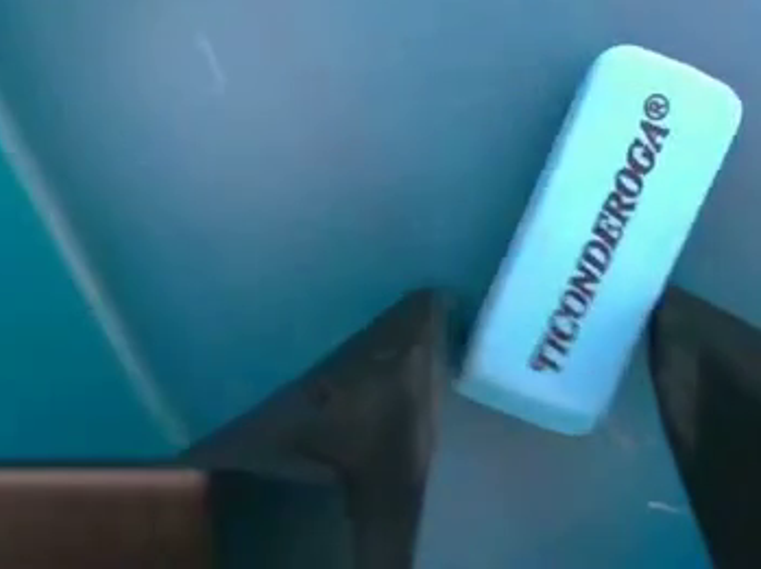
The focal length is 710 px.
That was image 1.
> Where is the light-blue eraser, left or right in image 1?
right
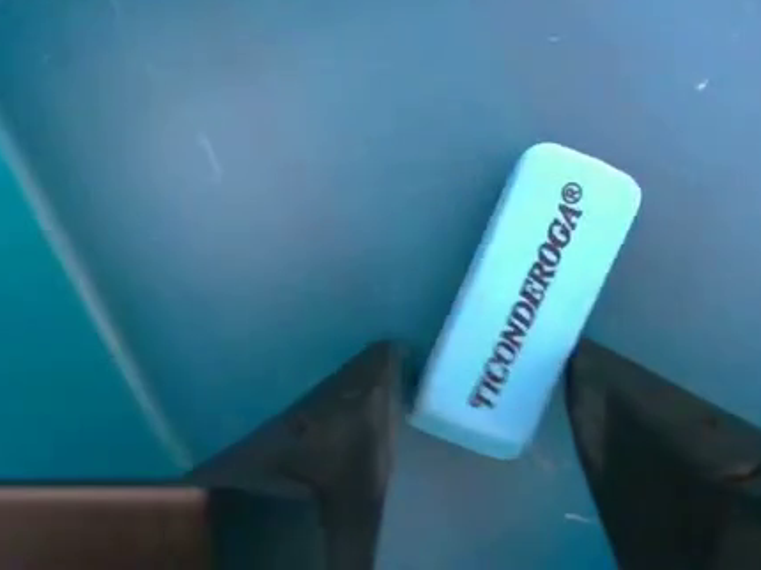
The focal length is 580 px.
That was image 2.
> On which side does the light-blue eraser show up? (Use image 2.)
right
